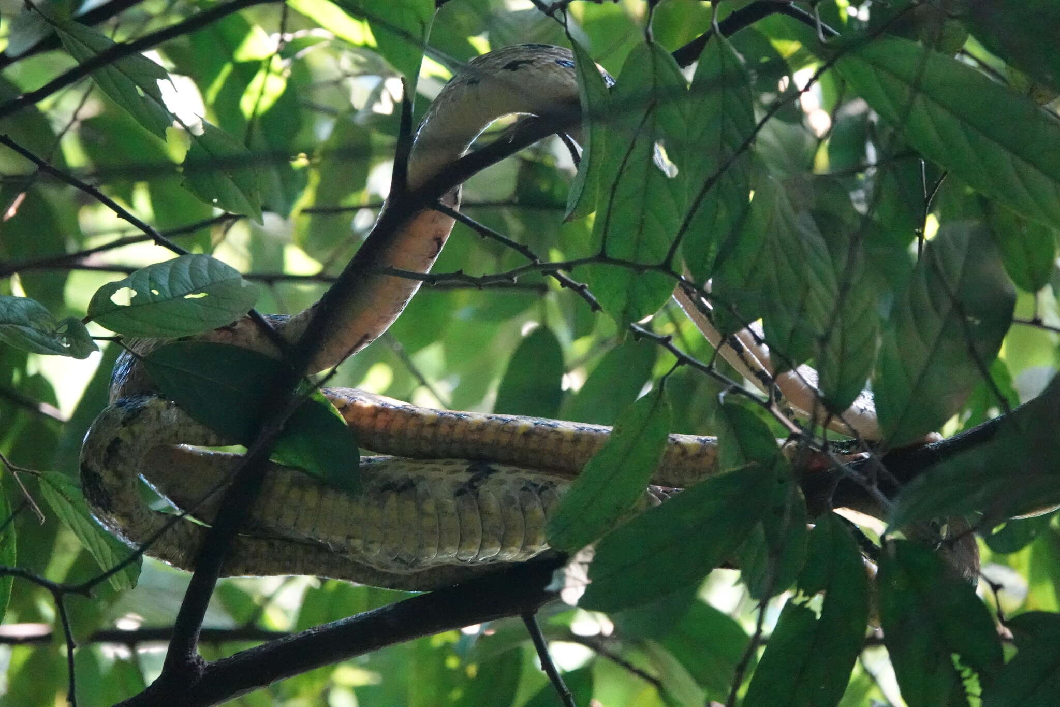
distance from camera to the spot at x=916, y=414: 0.549 m.
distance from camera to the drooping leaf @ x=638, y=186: 0.628 m.
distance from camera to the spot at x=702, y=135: 0.610 m.
